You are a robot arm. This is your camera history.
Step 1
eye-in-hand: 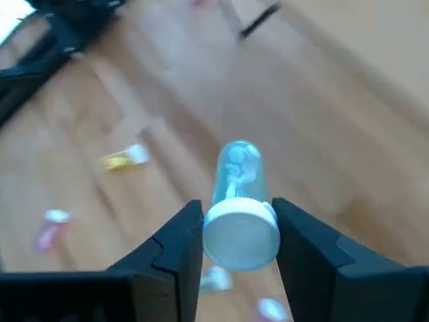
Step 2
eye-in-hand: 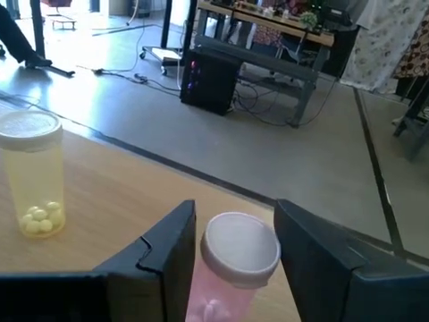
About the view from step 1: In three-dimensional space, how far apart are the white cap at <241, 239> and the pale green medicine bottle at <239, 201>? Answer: About 1.2 cm
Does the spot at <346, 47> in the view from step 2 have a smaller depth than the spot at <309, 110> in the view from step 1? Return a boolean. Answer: False
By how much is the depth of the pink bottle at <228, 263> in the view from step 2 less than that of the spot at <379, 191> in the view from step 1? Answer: 20.8 cm
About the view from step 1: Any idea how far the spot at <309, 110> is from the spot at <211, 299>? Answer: About 24.3 cm
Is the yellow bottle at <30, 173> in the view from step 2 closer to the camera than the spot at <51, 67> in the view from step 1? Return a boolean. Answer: True
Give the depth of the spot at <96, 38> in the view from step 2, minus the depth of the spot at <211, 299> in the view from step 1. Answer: 328.8 cm
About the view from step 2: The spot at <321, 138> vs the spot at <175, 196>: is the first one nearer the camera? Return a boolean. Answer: False
